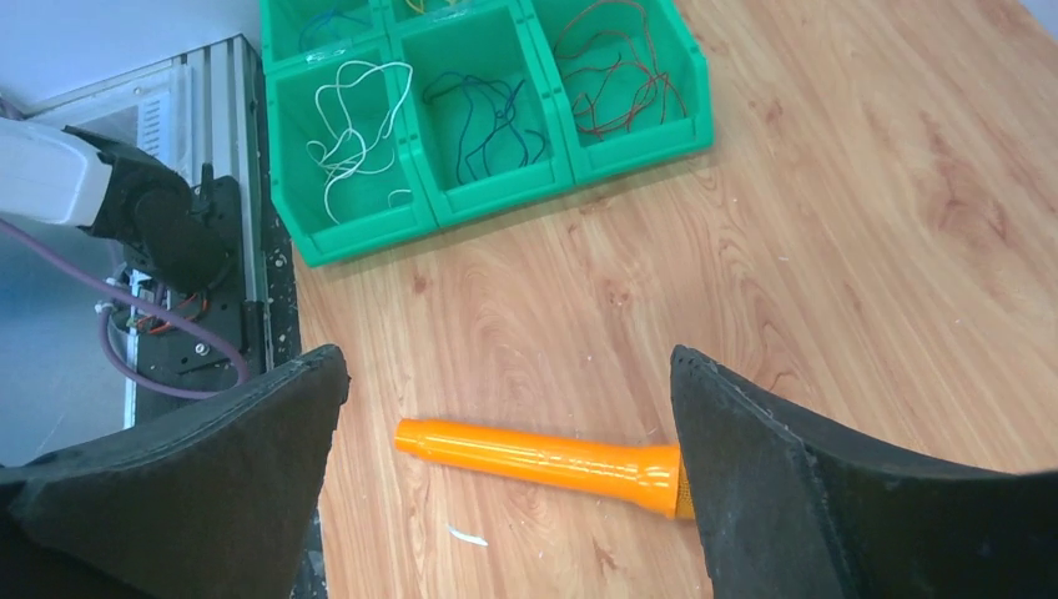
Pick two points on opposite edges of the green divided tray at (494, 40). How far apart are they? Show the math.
True size: about 37.2 cm
Edges: (269, 134), (710, 106)
Size in pixels = sqrt((710 - 269)^2 + (134 - 106)^2) = 442 px
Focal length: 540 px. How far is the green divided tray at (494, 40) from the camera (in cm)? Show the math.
Depth = focal length * true size / size in pixels = 540 * 37.2 / 442 = 45.4 cm
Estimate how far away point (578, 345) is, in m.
0.43
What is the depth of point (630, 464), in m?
0.35
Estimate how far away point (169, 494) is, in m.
0.08
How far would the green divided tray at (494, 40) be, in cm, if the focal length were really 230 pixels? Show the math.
Depth = focal length * true size / size in pixels = 230 * 37.2 / 442 = 19.4 cm
